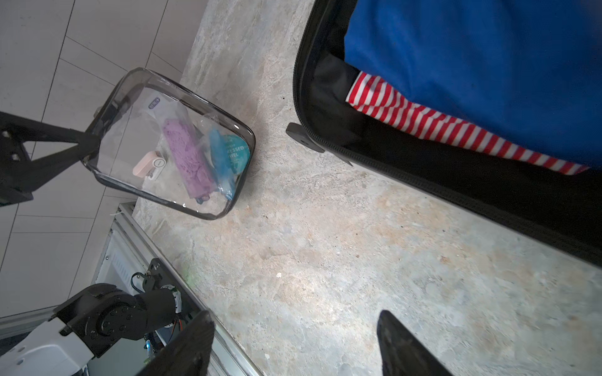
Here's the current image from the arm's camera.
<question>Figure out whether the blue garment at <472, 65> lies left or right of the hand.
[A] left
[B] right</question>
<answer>B</answer>
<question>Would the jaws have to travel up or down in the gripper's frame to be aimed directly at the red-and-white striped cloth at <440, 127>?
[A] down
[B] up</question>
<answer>B</answer>
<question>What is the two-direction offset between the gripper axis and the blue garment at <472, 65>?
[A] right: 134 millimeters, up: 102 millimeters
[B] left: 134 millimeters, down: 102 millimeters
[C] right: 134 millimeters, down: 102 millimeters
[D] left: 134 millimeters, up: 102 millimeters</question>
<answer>A</answer>
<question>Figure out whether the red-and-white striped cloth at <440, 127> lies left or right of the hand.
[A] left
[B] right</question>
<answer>B</answer>
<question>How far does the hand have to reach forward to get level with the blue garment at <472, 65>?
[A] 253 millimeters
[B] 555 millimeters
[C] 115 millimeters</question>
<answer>C</answer>
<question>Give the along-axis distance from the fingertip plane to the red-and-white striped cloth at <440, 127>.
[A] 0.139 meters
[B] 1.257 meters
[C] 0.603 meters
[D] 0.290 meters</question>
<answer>A</answer>
